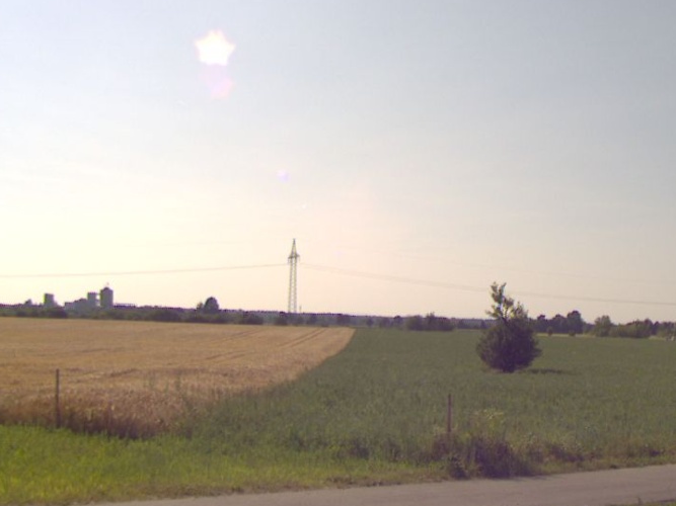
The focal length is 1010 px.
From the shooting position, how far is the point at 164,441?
17783mm

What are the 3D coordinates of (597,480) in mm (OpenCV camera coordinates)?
(4192, 3516, 15748)

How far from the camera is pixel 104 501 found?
454 inches

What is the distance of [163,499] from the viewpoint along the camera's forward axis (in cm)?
1169

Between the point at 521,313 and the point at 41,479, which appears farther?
the point at 521,313

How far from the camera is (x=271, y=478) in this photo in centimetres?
1390

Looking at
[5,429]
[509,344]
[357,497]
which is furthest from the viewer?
[509,344]

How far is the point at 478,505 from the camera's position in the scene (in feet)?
39.3

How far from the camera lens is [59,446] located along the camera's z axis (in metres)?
17.2

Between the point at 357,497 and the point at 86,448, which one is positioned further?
the point at 86,448

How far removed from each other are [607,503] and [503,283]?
209 ft

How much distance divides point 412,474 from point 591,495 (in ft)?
9.02

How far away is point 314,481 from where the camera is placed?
1386cm

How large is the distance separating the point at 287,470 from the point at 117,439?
474cm

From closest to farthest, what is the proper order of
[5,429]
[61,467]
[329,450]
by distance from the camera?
1. [61,467]
2. [329,450]
3. [5,429]

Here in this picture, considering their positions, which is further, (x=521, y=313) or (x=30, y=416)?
(x=521, y=313)

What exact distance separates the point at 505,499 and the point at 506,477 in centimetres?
307

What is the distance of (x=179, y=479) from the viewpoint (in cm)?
1325

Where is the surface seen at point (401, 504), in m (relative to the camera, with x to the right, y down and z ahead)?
(0.78, 2.92, 11.89)

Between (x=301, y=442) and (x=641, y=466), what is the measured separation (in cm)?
651

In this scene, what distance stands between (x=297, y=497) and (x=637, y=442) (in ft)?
36.0

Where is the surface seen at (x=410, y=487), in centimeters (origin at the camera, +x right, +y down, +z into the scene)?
(104, 315, 1379)

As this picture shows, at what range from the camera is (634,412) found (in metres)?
30.7
